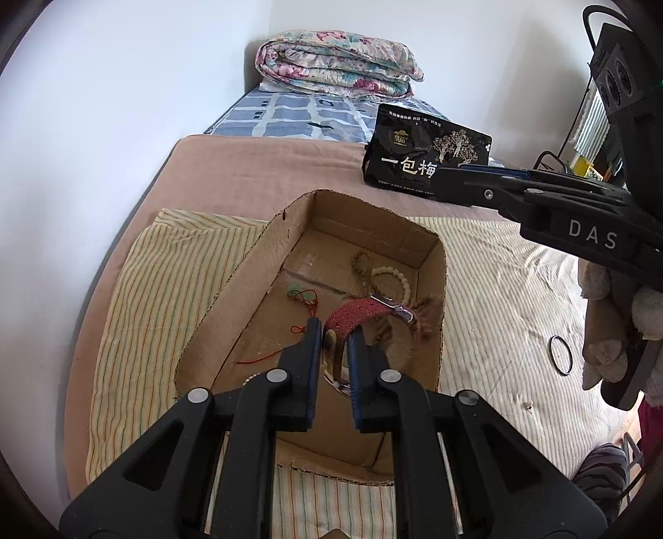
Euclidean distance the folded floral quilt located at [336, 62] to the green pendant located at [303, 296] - 105.8 centimeters.
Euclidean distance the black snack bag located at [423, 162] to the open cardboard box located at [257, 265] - 34.7 centimeters.
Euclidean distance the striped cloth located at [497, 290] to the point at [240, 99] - 106.4 centimeters.
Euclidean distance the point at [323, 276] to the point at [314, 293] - 2.4 centimeters.
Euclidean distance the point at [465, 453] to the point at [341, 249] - 27.4 centimeters.
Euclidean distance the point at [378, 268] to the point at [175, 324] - 23.6 centimeters.
